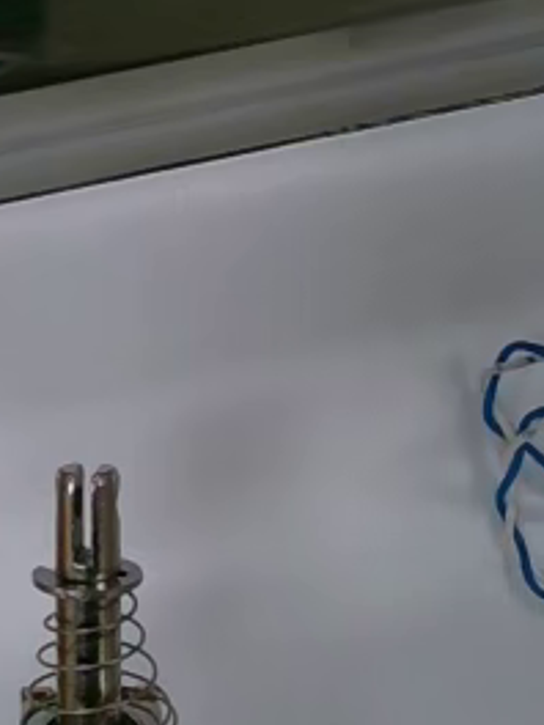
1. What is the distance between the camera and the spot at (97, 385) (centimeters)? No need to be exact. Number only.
13
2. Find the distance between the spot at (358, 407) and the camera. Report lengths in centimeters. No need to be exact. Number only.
14
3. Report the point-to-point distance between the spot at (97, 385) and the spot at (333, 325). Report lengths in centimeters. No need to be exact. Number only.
3
